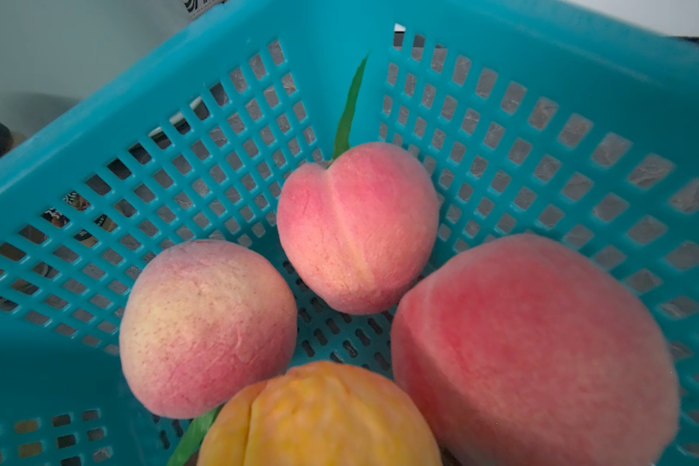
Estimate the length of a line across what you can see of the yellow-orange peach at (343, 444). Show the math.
Actual size ≈ 5.8 cm
Edges: (202, 444), (437, 444)
Size in pixels = 437 - 202 = 235 px
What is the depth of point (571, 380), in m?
0.074
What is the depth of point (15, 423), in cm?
13.0
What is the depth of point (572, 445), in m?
0.073
